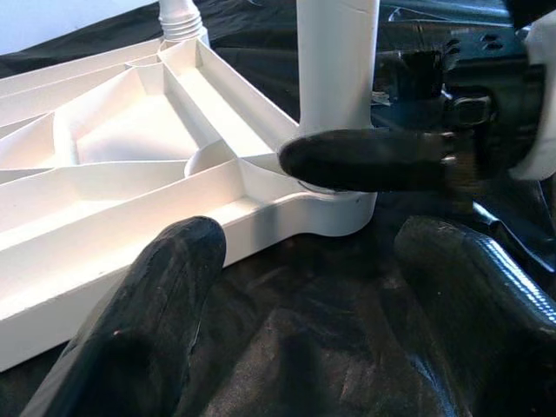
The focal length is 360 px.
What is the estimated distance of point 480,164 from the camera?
0.146 m

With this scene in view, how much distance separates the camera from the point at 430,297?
3.26 inches

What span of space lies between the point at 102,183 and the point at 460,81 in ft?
0.665

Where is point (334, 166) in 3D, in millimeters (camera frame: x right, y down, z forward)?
(23, -17, 151)

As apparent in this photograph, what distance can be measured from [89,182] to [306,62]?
0.503 feet

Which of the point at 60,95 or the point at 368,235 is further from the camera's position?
the point at 60,95

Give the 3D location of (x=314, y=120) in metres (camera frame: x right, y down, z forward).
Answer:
(0.016, -0.042, 0.172)

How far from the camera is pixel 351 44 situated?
0.148 meters

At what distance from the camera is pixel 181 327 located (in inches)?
2.73

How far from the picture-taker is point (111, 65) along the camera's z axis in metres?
0.351

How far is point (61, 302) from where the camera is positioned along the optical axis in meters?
0.152

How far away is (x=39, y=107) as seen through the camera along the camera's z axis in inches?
12.38

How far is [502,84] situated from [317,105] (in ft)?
0.243

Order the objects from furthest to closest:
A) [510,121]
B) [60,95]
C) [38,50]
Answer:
[38,50], [60,95], [510,121]

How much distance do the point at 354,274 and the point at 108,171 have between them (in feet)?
0.526

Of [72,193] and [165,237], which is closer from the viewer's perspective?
[165,237]

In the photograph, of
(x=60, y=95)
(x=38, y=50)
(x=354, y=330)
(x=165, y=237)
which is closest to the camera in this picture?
(x=165, y=237)

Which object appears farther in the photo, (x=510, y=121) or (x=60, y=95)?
(x=60, y=95)

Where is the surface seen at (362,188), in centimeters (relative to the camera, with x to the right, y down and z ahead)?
(3.6, -0.8, 15.8)

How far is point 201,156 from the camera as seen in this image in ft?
0.722

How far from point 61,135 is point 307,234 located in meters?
0.216

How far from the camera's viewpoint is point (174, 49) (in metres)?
0.353

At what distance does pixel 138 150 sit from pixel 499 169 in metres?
0.242
